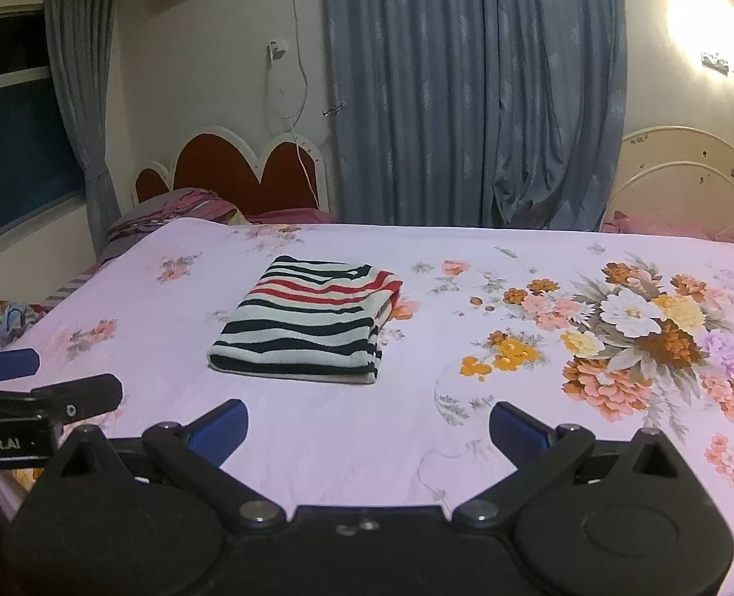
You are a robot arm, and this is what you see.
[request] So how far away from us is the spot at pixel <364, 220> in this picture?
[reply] 6.5 feet
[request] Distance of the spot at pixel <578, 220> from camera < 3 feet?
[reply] no
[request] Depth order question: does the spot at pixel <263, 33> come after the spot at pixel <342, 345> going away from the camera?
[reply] yes
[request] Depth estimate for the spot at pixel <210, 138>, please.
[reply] 6.5 feet
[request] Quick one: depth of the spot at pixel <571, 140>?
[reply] 4.7 feet
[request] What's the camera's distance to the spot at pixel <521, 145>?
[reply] 5.3 feet
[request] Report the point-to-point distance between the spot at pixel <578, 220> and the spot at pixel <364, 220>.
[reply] 3.7 feet
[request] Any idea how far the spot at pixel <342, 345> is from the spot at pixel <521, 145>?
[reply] 5.3 feet
